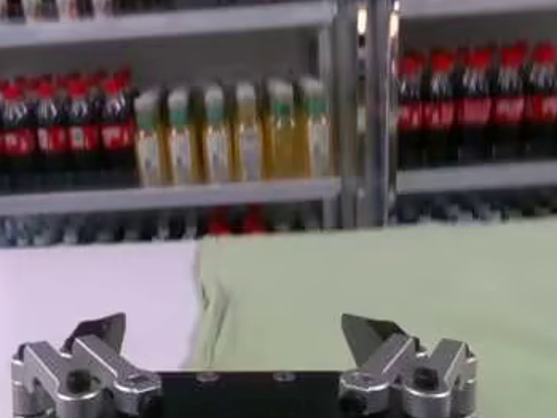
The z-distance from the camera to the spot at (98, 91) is 883mm.
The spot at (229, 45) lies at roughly 1011mm from the camera.
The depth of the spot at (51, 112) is 859mm.
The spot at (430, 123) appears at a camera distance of 935mm.
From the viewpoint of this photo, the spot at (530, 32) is 1057mm away.
